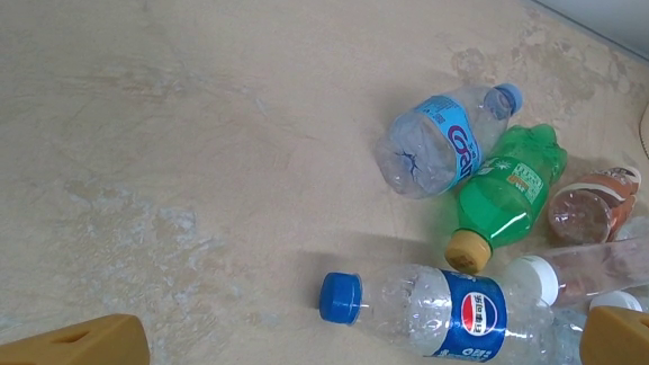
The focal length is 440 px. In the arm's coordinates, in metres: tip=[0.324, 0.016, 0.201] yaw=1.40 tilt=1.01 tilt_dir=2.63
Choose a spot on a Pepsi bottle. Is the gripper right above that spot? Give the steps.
Pepsi bottle: at (450, 315)
Going straight down, the gripper lands at: (197, 362)
Offset right in the picture ~ 0.135 m
Offset up in the picture ~ 0.028 m
Picture right, in the arm's axes = (cos(yaw), sin(yaw)) = (cos(1.40), sin(1.40)) = (0.170, 0.985)
Picture up, in the arm's axes = (-sin(yaw), cos(yaw)) = (-0.985, 0.170)
Move = offset right * picture right + offset up * picture up = 0.135 * (0.170, 0.985) + 0.028 * (-0.985, 0.170) = (-0.005, 0.138) m
Goal = tip + move = (0.324, 0.016) + (-0.005, 0.138) = (0.319, 0.154) m
Length of the move = sqrt((-0.005)**2 + 0.138**2) = 0.138 m
Lined up (within 0.02 m)? 0.138 >= 0.02, so no
